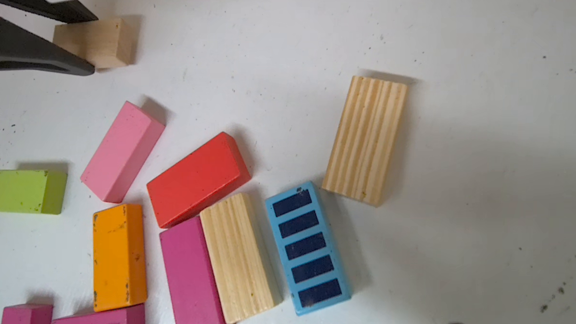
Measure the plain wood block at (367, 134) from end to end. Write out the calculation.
True span ≈ 6.1 cm
Edges: (350, 197), (382, 80)
Apparent span = sqrt((382 - 350)^2 + (197 - 80)^2) = 121 px
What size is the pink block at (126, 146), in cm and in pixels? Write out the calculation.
True span ≈ 6.1 cm
Edges: (97, 196), (146, 113)
Apparent span = sqrt((146 - 97)^2 + (196 - 113)^2) = 96 px
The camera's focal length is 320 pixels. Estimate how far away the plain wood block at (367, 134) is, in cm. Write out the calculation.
Distance = focal length * true span / apparent span = 320 * 6.1 / 121 = 16.1 cm
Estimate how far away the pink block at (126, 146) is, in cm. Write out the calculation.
Distance = focal length * true span / apparent span = 320 * 6.1 / 96 = 20.3 cm
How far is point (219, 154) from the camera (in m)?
0.192
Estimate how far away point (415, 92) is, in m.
0.179
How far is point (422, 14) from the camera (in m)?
0.187
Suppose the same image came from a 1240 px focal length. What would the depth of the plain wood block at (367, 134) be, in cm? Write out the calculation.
Distance = focal length * true span / apparent span = 1240 * 6.1 / 121 = 62.5 cm
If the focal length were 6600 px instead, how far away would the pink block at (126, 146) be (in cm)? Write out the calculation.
Distance = focal length * true span / apparent span = 6600 * 6.1 / 96 = 419.4 cm
